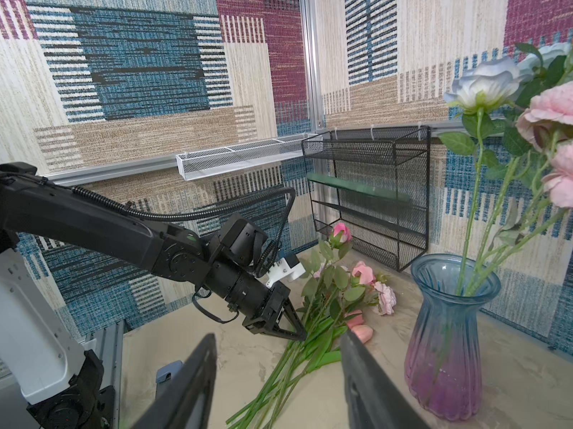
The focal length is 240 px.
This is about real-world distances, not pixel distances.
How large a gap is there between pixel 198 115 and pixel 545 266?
0.846 m

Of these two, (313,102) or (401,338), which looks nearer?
(401,338)

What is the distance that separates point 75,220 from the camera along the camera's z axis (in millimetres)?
292

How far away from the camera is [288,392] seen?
45.0 cm

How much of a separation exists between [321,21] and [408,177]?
20.52 inches

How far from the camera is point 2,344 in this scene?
0.296 m

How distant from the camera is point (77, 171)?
543mm

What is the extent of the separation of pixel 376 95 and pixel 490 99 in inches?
13.98

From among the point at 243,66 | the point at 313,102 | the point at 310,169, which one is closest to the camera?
the point at 243,66

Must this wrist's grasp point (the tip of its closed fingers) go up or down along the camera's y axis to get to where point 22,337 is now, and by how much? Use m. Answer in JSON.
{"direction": "down", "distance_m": 0.099}

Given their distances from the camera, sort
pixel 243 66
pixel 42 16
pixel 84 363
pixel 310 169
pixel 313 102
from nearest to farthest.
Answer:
1. pixel 84 363
2. pixel 42 16
3. pixel 243 66
4. pixel 313 102
5. pixel 310 169

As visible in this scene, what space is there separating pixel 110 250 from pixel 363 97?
69.8cm

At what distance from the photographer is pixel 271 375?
47.7cm

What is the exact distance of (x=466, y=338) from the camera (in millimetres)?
346

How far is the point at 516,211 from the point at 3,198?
2.631ft

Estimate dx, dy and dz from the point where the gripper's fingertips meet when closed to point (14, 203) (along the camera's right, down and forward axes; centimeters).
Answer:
(-30.8, -6.1, 16.9)

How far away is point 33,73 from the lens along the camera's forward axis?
0.492 meters

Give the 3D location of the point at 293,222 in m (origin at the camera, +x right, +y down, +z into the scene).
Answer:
(0.026, 0.029, 0.935)

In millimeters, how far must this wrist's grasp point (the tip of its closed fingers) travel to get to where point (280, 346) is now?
503

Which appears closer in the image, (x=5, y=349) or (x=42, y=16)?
(x=5, y=349)

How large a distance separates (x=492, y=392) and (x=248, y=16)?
965 millimetres

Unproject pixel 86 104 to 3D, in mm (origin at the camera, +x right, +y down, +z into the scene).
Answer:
(-469, -239, 547)

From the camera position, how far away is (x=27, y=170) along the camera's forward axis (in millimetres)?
283

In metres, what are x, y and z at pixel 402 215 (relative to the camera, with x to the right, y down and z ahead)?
(0.324, 0.002, 0.686)

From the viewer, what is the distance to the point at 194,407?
7.4 centimetres

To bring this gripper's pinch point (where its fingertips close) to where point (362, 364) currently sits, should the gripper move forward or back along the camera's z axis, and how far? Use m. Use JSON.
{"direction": "back", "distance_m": 0.018}

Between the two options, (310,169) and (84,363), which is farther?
(310,169)
